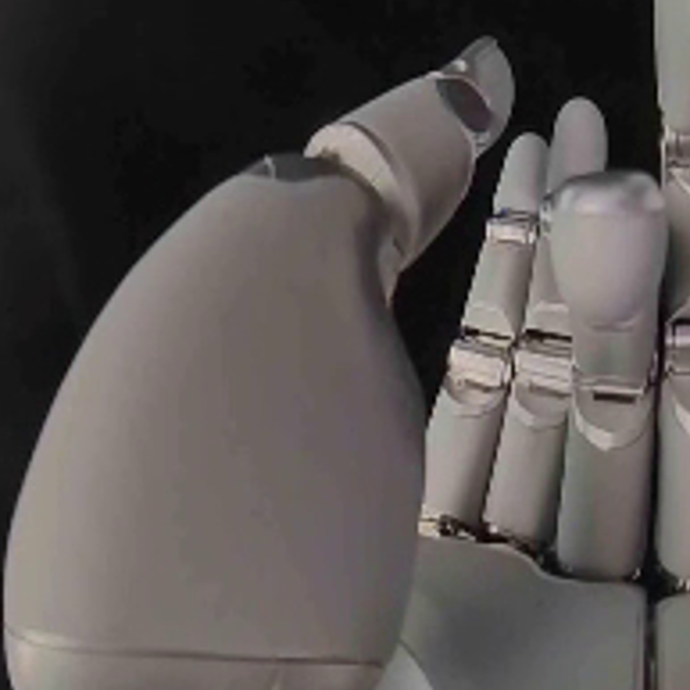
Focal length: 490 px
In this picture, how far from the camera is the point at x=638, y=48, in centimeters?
Approximately 54.2 cm.
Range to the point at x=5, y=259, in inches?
Approximately 28.9 in.
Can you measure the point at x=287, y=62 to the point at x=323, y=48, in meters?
Approximately 0.055 m.
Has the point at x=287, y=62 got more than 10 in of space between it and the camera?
Yep.
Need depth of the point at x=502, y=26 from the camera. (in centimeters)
Approximately 59.1 cm.
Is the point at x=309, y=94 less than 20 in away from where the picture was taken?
Nope.
